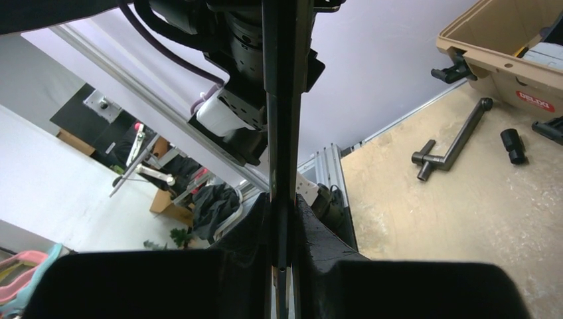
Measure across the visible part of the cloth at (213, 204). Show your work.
Actual size ≈ 21.6 cm
Edge pixels: (193, 233), (227, 186)
Size in pixels = √((227 − 193)² + (233 − 186)²) = 58 px
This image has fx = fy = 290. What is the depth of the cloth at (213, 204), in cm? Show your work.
Depth = focal length × actual size / size in pixels = 290 × 21.6 / 58 = 108.0 cm
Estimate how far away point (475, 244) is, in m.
0.504
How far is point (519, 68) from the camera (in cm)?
44.8
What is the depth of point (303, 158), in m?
1.021
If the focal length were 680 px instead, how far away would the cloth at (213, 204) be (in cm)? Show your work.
Depth = focal length × actual size / size in pixels = 680 × 21.6 / 58 = 253.2 cm
